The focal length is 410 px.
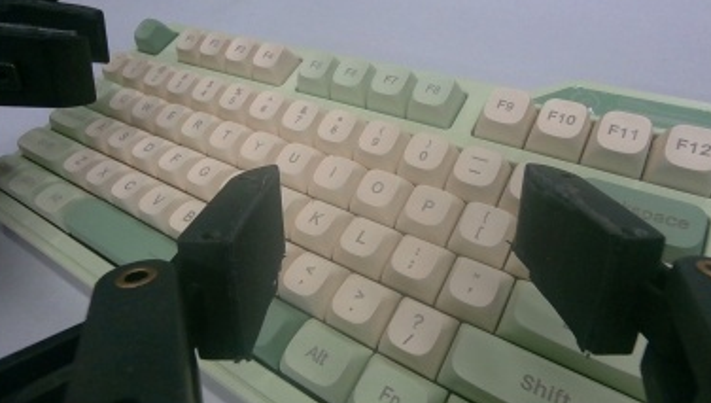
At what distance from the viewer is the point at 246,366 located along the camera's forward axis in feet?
0.413

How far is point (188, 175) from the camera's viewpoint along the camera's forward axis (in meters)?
0.168

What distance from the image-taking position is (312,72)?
180mm

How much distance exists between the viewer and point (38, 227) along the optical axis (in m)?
0.180

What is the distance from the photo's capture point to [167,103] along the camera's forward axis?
0.201m

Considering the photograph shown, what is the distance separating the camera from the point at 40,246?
17.8 centimetres

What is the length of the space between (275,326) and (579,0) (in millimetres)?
242

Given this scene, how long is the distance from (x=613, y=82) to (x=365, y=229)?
0.483 ft

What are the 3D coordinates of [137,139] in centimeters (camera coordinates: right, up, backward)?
(-9.9, 2.8, -18.9)

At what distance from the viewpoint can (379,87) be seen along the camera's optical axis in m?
0.163

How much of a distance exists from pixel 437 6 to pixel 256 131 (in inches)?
6.22

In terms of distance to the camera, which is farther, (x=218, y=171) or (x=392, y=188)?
(x=218, y=171)

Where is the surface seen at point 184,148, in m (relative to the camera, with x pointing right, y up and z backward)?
(-0.074, 0.023, -0.179)

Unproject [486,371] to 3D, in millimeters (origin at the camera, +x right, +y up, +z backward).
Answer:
(33, -43, -102)

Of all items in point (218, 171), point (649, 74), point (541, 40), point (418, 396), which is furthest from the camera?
point (541, 40)

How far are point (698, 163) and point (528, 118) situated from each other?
50mm

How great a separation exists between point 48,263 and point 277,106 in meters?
0.131

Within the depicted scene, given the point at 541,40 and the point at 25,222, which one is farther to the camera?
the point at 541,40

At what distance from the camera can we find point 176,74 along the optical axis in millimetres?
207

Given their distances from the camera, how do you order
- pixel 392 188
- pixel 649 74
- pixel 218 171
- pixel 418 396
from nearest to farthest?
pixel 418 396 < pixel 392 188 < pixel 218 171 < pixel 649 74

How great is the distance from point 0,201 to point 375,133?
0.179 m

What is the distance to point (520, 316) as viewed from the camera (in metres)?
0.108
